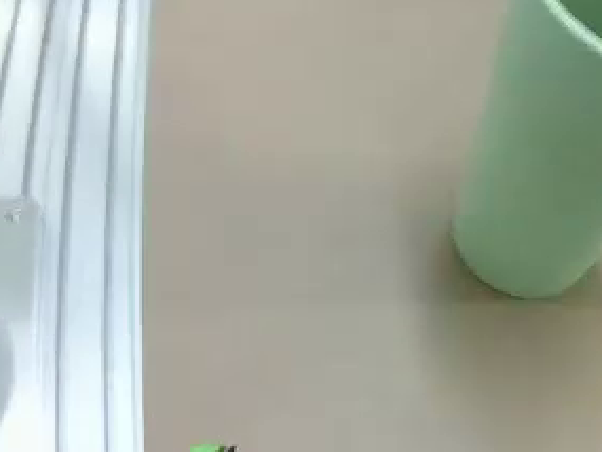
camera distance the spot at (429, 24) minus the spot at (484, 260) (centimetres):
9
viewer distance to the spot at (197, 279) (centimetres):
33
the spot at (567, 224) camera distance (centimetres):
26
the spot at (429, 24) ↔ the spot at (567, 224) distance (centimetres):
19
